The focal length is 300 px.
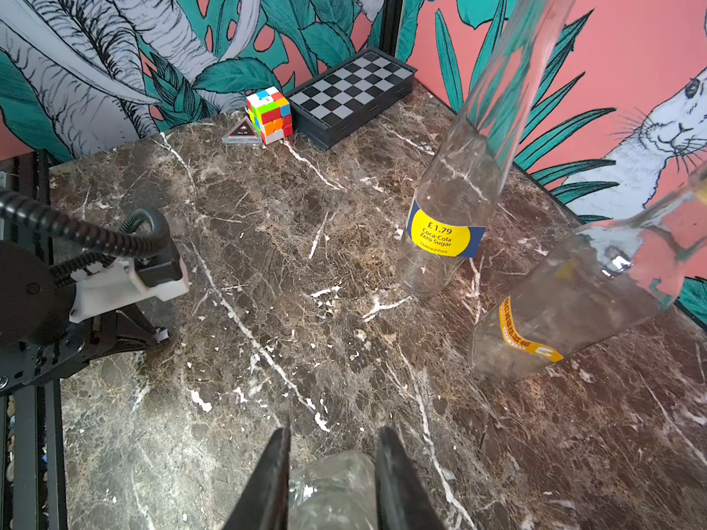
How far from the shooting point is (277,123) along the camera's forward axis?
1.675 feet

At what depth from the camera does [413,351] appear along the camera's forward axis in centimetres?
35.5

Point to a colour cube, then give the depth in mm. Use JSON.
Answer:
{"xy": [269, 115], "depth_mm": 492}

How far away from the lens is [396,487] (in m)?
0.068

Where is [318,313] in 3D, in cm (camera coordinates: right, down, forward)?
(-4.5, 5.7, 37.0)

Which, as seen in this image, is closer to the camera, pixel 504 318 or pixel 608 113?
pixel 504 318

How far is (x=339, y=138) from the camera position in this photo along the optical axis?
533 mm

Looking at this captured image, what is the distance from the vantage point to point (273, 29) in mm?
565

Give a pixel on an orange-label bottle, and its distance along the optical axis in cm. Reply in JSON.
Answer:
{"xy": [575, 303], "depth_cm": 21.1}

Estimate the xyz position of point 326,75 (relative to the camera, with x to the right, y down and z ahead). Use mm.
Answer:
(-55, -340, 578)

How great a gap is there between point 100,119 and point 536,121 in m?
0.752

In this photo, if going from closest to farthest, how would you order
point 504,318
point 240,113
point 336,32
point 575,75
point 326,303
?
point 504,318 < point 326,303 < point 575,75 < point 240,113 < point 336,32

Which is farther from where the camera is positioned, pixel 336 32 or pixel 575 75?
pixel 336 32

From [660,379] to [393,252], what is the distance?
0.326 m

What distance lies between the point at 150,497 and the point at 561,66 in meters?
0.701

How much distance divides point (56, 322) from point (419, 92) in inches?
26.31

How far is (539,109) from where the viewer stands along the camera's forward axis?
1.634ft

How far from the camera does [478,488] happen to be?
292 millimetres

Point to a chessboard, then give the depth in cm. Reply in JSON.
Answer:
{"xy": [352, 91], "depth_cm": 55.4}

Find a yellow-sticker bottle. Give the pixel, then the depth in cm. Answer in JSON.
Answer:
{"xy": [451, 197], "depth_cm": 26.3}

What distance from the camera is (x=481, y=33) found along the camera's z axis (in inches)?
20.85
